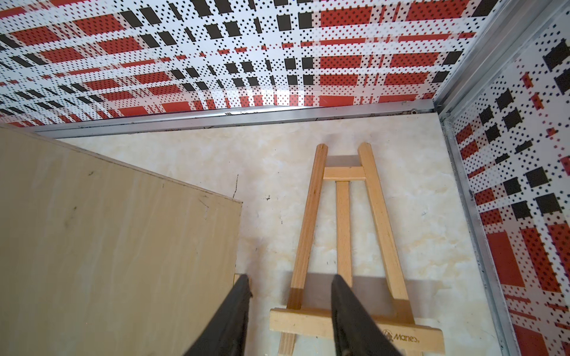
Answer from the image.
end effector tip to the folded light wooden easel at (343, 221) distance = 8.7 in
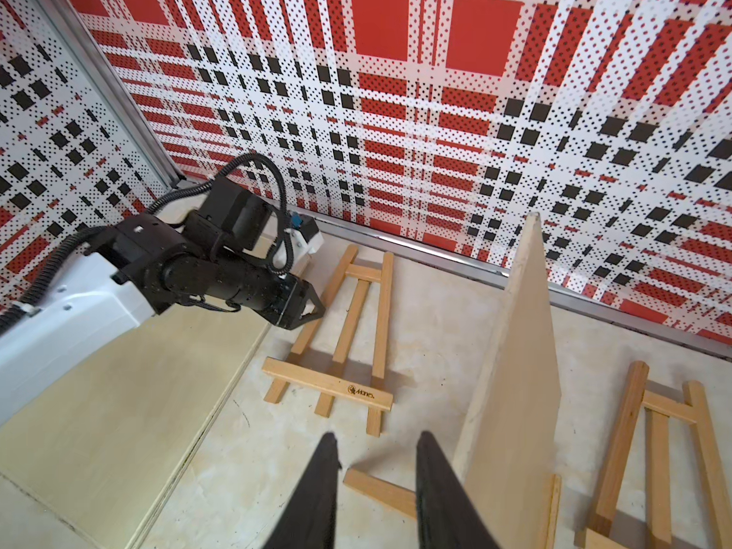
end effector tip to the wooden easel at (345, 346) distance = 16.7 in
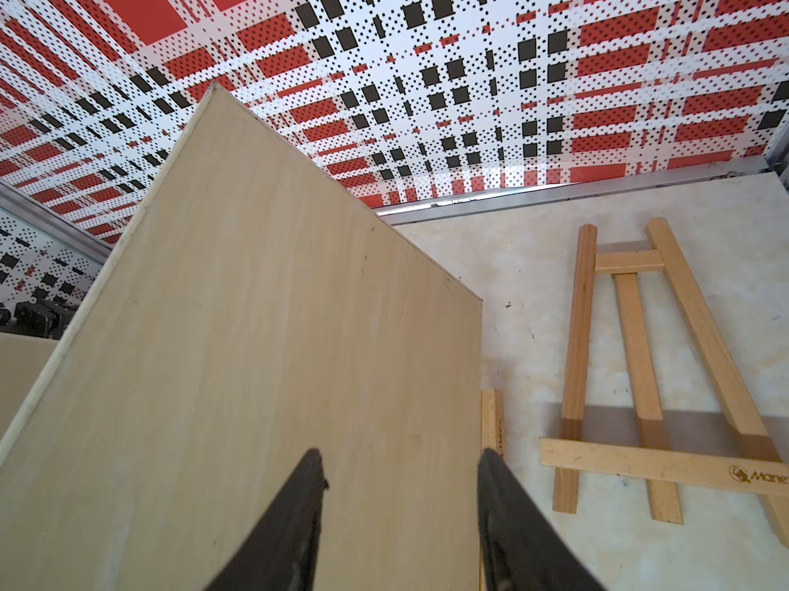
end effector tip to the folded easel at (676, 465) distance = 11.5 in
